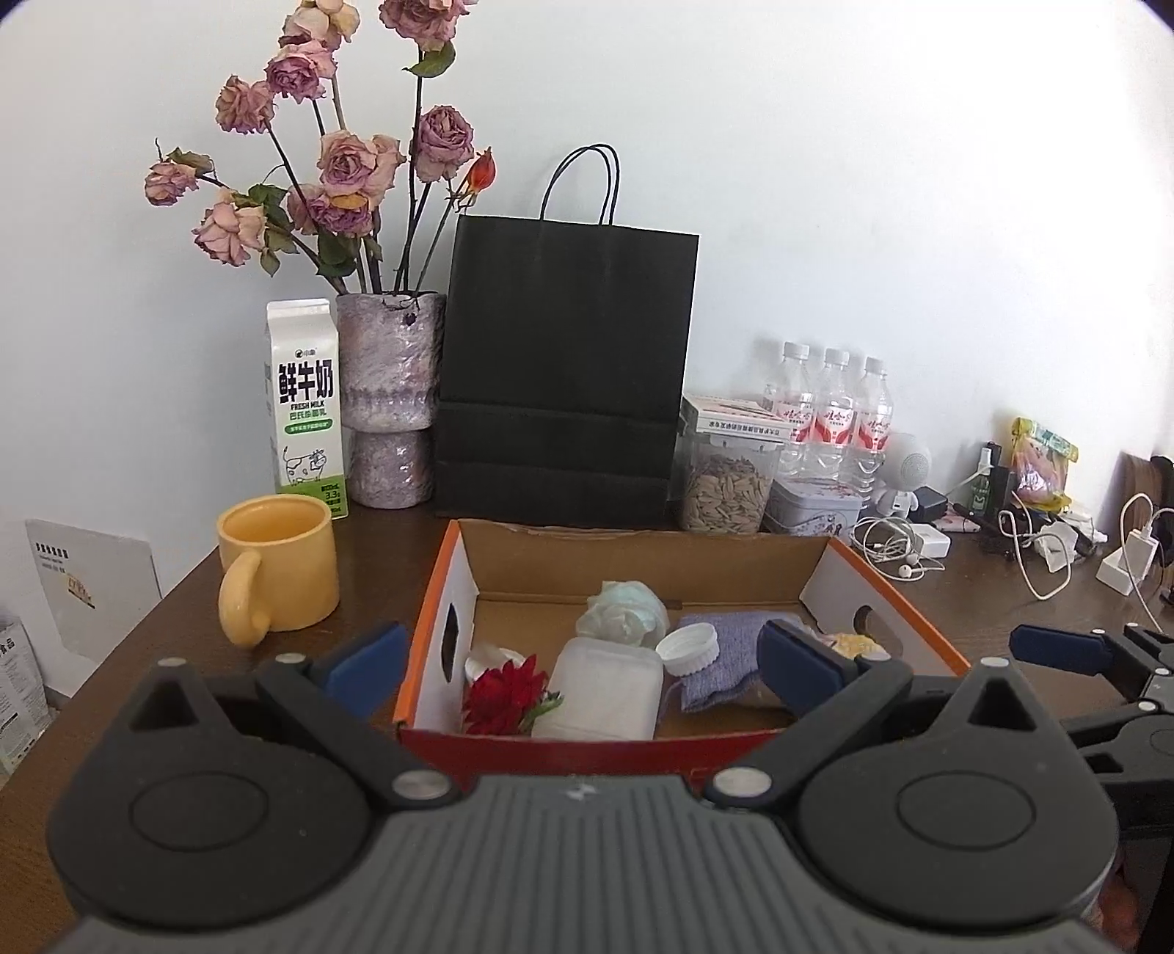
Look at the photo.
> Measuring x from the photo's centre, increasing to the left, is the yellow mug's horizontal error negative or positive?
Positive
> In photo terms, if a rope tied to the milk carton located at column 299, row 329 is pulled rightwards, does the milk carton located at column 299, row 329 move toward the centre or away from the centre?
Toward the centre
> Suppose the right arm holds the yellow mug and the left arm holds the white lid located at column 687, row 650, each across its width. Which arm has its fingers farther apart, left arm or right arm?
Right arm
> If the white lid and the yellow mug were each packed in a box cut exactly to size, which box would the white lid go into, the smaller box or the bigger box?
The smaller box
> Suppose the white lid is moved to where the red flower located at column 499, row 700 now sits. Which way does it go in the image, left or right?
Left
> If a plate must go to the right of both the red flower located at column 499, row 700 and the yellow mug in the image, which one must it go beside, the red flower located at column 499, row 700 or the yellow mug?
The red flower
